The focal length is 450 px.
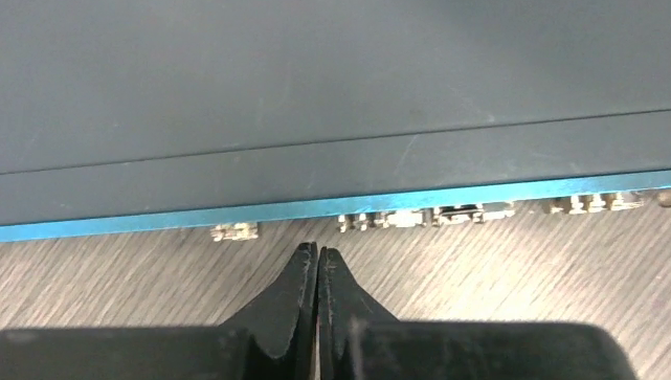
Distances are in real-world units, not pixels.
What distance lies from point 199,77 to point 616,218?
14.8cm

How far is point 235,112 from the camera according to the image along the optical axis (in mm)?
129

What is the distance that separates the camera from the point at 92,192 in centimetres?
13.0

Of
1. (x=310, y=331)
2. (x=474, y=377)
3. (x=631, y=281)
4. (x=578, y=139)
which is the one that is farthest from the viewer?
(x=631, y=281)

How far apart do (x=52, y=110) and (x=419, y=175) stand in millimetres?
110

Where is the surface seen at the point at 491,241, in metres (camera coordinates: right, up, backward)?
(0.056, -0.018, -0.163)

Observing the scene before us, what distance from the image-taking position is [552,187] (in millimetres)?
122

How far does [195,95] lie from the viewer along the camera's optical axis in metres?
0.130

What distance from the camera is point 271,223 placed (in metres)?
0.168

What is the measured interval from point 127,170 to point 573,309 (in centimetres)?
15.5

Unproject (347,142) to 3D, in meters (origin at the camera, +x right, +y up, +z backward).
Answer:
(0.003, 0.013, -0.126)

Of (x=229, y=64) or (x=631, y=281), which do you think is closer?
(x=229, y=64)

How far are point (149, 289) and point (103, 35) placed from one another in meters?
0.091

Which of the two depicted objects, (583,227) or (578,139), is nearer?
(578,139)

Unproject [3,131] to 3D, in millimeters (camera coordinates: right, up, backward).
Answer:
(-101, 18, -134)

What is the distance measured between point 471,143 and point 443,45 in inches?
1.12

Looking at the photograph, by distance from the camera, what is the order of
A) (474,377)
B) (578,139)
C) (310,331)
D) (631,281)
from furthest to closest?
(631,281)
(578,139)
(310,331)
(474,377)

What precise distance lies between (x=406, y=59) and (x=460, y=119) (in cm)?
2.2

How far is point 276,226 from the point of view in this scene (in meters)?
0.168

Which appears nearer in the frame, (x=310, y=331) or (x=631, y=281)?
(x=310, y=331)

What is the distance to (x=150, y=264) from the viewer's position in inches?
6.67

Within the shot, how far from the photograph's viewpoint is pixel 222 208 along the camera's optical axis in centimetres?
12.7

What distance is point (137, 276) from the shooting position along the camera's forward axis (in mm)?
169
